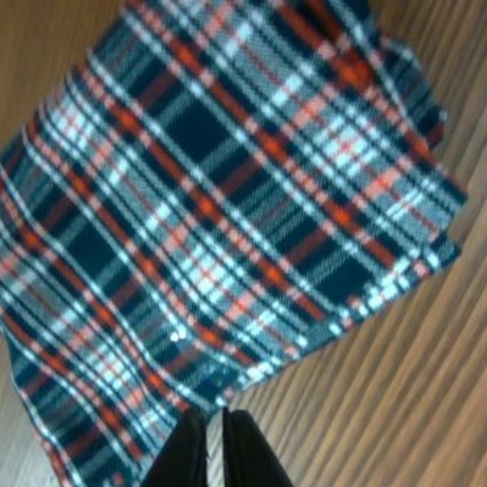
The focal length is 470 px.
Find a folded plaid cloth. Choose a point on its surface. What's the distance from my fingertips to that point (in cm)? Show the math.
Where the fingertips would meet: at (223, 429), depth ≈ 9.5 cm
Folded plaid cloth: at (202, 218), depth ≈ 19.3 cm
Forward = object depth - fingertip depth = 19.3 - 9.5 = 9.8 cm
Right of the fingertips ≈ -0.9 cm
Down from the fingertips ≈ -5.1 cm
Straight-line distance = sqrt(forward^2 + right^2 + down^2) = sqrt(9.8^2 + (-0.9)^2 + (-5.1)^2) = 11.1 cm
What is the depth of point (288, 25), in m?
0.173
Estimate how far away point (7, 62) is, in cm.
25.8
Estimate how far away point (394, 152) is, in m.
0.172
